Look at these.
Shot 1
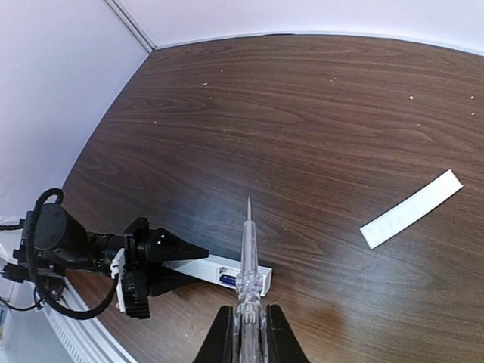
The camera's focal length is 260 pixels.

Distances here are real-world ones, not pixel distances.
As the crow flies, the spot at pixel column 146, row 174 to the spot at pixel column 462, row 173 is 20.7 inches.
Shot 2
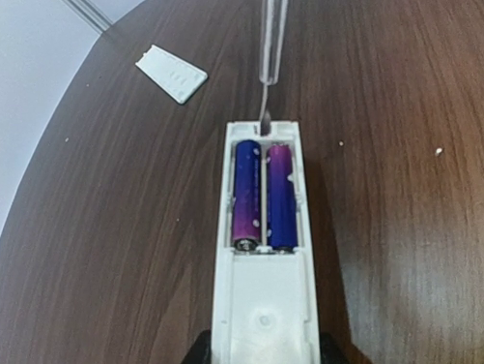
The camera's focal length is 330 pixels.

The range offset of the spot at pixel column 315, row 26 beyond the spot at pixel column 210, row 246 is 1.4 inches.
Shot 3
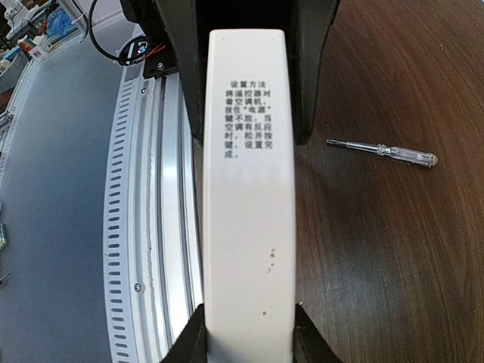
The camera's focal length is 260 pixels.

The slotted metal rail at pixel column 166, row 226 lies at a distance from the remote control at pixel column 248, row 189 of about 8.7 inches.
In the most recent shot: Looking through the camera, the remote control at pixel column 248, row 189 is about 3.0 inches away.
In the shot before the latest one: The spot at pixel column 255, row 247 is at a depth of 3.9 inches.
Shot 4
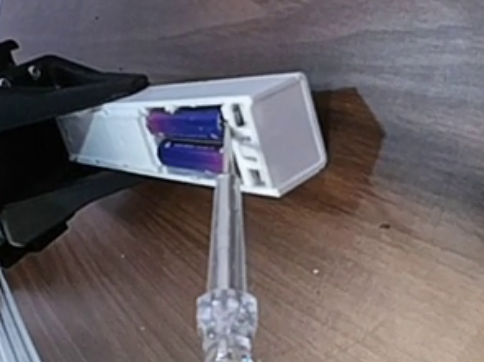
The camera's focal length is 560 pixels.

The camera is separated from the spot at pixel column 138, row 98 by 7.6 inches.
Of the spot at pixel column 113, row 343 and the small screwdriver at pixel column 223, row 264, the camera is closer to the small screwdriver at pixel column 223, row 264.
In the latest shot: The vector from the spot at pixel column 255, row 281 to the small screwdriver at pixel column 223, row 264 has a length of 2.8 inches.
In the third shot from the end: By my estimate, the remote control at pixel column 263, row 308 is 3.3 inches from the camera.
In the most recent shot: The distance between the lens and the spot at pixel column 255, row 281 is 7.3 inches.
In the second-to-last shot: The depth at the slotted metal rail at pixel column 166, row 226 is 10.7 inches.
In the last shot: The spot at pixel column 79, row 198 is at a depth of 8.8 inches.
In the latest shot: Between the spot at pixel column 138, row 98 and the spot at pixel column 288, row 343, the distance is 3.9 inches.
